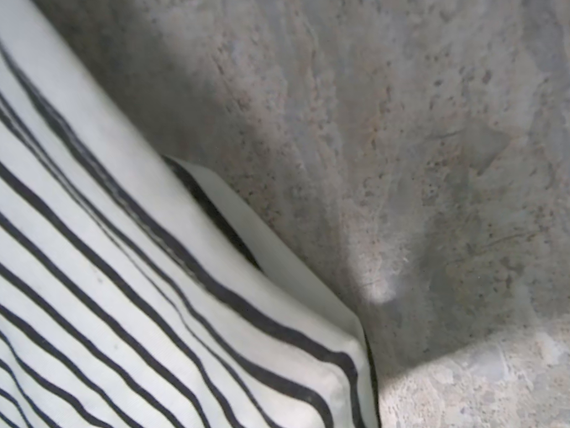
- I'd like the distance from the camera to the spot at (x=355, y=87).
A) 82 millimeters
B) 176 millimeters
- A)
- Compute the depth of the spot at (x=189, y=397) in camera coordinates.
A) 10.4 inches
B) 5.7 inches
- B)
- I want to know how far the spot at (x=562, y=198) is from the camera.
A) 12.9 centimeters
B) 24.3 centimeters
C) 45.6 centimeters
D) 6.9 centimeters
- D)
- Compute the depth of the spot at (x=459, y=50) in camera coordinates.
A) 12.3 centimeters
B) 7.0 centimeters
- B)
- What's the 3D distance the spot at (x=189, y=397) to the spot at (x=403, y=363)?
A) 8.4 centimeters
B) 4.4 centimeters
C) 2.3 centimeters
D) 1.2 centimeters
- A)
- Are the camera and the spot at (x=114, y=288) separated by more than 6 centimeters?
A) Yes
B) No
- A)
